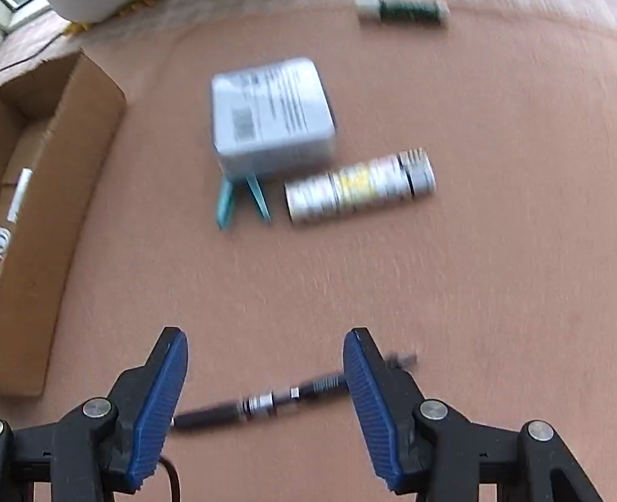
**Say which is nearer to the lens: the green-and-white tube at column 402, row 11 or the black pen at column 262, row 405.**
the black pen

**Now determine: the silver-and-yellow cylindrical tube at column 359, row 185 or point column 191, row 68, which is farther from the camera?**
point column 191, row 68

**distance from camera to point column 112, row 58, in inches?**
12.2 inches

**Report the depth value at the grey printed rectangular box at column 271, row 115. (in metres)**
0.201 metres

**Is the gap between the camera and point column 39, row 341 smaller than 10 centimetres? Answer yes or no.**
no

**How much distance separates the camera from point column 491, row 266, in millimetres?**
183 millimetres

